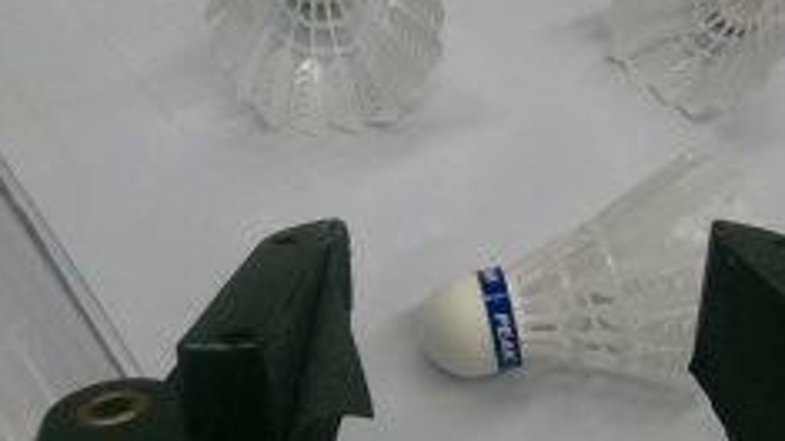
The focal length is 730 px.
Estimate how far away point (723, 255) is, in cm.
10.3
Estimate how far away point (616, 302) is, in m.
0.17
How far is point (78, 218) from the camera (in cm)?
19.1
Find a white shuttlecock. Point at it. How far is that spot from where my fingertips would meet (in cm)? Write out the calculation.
Where the fingertips would meet: at (523, 293), depth ≈ 10.8 cm
White shuttlecock: at (325, 8), depth ≈ 21.5 cm
Ahead = object depth − fingertip depth = 21.5 − 10.8 = 10.7 cm
Right of the fingertips ≈ -5.4 cm
Down from the fingertips ≈ -9.0 cm
Distance = √(ahead² + right² + down²) = √(10.7² + (-5.4)² + (-9.0)²) = 15.0 cm
